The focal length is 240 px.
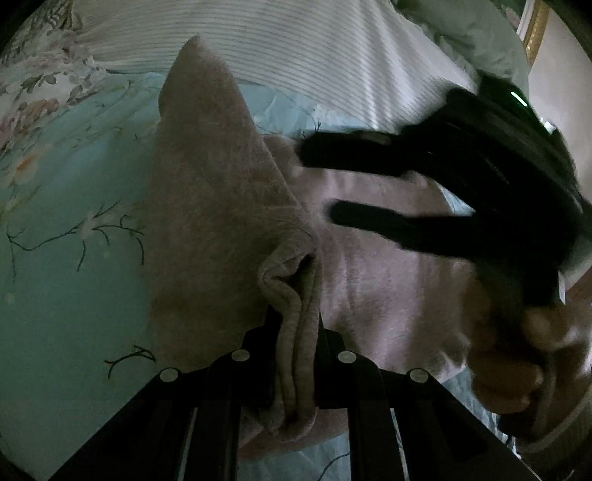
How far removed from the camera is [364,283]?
0.196m

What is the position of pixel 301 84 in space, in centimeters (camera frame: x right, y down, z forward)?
(1.0, -27.6, 35.3)

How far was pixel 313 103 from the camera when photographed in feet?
1.204

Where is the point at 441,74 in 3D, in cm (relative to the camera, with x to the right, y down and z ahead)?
(29.1, -33.9, 32.1)

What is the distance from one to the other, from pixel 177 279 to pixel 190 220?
37 millimetres

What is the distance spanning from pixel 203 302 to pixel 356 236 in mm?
139

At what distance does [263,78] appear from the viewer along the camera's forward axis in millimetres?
342

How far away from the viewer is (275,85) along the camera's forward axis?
0.353 metres

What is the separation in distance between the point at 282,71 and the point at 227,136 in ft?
0.967

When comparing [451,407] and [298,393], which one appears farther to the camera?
[298,393]

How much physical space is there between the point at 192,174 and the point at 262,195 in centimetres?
5.2

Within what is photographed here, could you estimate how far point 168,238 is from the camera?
0.136m

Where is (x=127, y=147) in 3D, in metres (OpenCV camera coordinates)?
(-0.191, -0.109, 0.205)

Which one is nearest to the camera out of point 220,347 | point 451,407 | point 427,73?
point 451,407

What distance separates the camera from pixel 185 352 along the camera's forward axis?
0.361ft

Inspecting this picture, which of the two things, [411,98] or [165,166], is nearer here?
[165,166]

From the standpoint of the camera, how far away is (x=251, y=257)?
5.01 inches

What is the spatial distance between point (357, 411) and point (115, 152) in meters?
0.301

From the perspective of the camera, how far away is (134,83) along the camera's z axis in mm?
262

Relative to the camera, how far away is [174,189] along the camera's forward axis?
142 mm

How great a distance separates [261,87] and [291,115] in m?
0.095

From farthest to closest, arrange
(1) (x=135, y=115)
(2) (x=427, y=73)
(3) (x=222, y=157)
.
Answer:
(2) (x=427, y=73) > (1) (x=135, y=115) > (3) (x=222, y=157)

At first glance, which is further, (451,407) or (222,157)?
(222,157)
